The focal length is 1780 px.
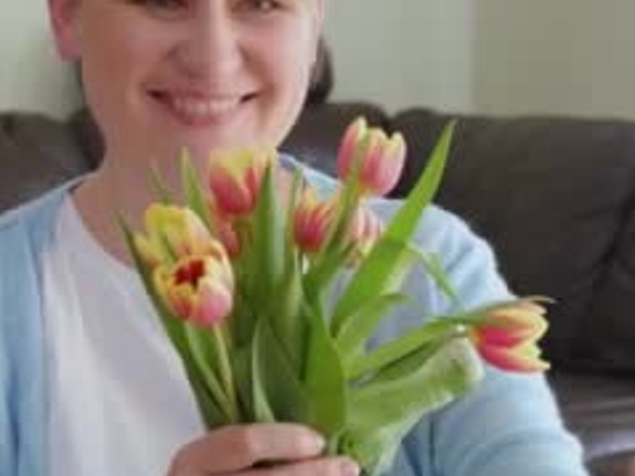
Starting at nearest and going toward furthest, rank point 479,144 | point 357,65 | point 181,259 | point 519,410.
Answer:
point 181,259, point 519,410, point 479,144, point 357,65

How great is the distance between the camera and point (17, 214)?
1.19m

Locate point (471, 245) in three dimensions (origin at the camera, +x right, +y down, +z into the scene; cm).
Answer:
(10, 1, 112)

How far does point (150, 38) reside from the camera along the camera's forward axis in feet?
3.40

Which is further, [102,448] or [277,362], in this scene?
[102,448]

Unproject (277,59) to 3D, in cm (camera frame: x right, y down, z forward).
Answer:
(-2, -10, 104)

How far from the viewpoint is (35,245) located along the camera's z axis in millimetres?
1154

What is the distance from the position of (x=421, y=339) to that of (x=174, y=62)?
32 centimetres

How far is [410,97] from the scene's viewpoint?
14.5ft

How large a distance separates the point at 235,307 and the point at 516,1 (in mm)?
3630

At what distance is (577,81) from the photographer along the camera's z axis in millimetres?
4113

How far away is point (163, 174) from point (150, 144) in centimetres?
2

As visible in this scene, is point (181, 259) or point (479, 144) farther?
point (479, 144)

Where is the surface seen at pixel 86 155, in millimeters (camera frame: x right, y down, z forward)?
(-461, -165, 3617)

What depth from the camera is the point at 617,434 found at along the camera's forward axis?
259cm

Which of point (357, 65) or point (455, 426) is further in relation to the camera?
point (357, 65)

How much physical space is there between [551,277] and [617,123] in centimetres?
33

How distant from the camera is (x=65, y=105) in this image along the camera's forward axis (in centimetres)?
399

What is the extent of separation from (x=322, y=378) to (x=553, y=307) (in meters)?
2.48

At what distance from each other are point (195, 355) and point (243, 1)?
33cm

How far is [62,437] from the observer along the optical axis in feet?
3.52

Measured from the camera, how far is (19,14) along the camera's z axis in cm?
389

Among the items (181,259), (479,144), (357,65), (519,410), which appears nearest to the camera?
(181,259)
